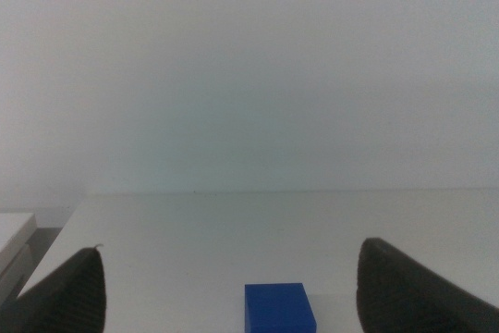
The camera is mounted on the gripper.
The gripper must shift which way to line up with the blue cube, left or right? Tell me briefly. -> From what I can see, right.
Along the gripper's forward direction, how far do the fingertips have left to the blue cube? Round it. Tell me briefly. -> The blue cube: 7 in.
